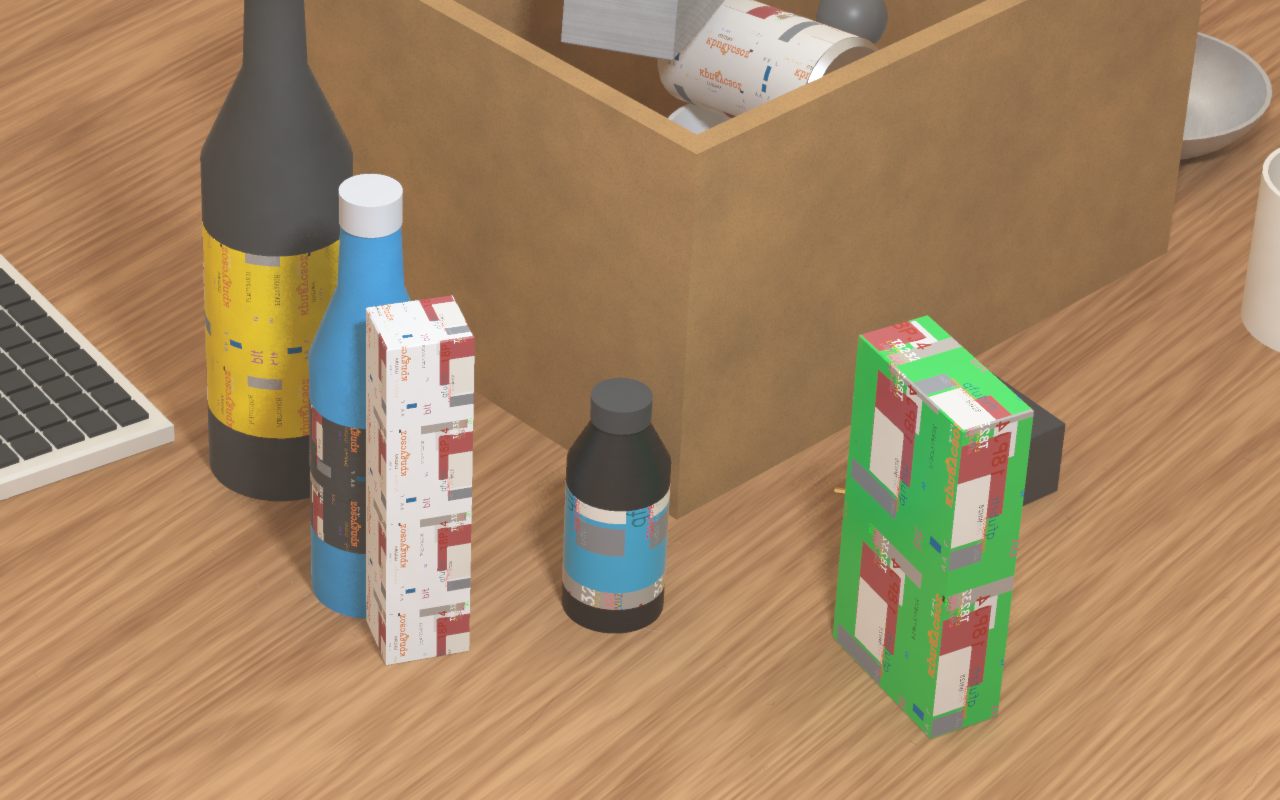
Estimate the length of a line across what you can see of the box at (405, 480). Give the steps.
Physical span ≈ 5.2 cm
Edges: (366, 480), (471, 480)
Span in pixels = 471 - 366 = 105 px
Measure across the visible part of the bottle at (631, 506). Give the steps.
Physical span ≈ 5.0 cm
Edges: (565, 503), (668, 508)
Span in pixels = √((668 - 565)² + (508 - 503)²) = 103 px
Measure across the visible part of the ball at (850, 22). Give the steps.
Physical span ≈ 3.8 cm
Edges: (818, 22), (887, 22)
Span in pixels = 887 - 818 = 69 px
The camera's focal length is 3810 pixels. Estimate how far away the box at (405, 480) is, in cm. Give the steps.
Depth = focal length × physical span / span in pixels = 3810 × 5.2 / 105 = 188.7 cm
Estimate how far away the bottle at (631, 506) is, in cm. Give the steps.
Depth = focal length × physical span / span in pixels = 3810 × 5.0 / 103 = 185.0 cm
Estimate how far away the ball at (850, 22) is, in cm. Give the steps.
Depth = focal length × physical span / span in pixels = 3810 × 3.8 / 69 = 209.8 cm
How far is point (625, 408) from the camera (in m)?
1.834
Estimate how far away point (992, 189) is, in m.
2.051
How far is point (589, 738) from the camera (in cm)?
182.6
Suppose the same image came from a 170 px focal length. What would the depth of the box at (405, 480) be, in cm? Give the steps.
Depth = focal length × physical span / span in pixels = 170 × 5.2 / 105 = 8.4 cm
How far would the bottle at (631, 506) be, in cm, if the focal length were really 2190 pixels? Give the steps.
Depth = focal length × physical span / span in pixels = 2190 × 5.0 / 103 = 106.3 cm
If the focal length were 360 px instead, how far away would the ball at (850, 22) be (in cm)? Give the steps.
Depth = focal length × physical span / span in pixels = 360 × 3.8 / 69 = 19.8 cm
